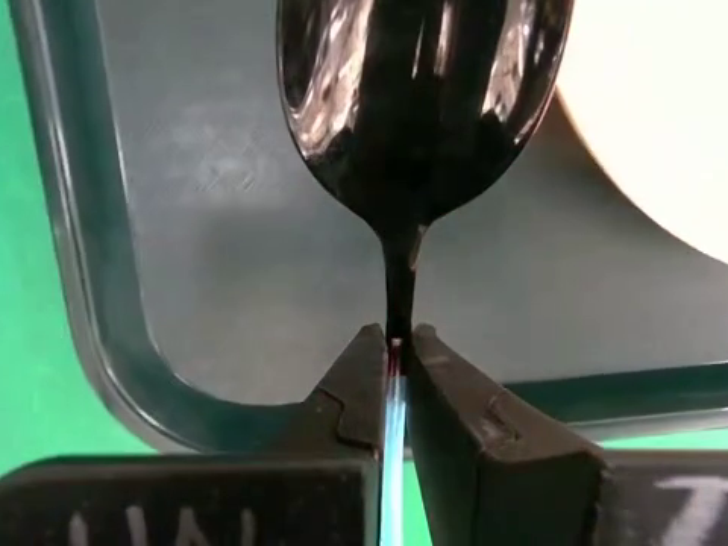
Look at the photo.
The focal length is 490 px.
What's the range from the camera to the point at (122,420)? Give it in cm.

Somewhere near 21.4 cm.

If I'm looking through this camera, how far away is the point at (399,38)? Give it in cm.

The depth is 8.1 cm.

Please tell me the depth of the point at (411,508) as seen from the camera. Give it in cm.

That's 24.7 cm.

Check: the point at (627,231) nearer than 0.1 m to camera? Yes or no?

No

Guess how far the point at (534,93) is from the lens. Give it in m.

About 0.087 m.

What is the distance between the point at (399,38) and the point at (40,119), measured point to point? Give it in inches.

Just about 6.7 in.

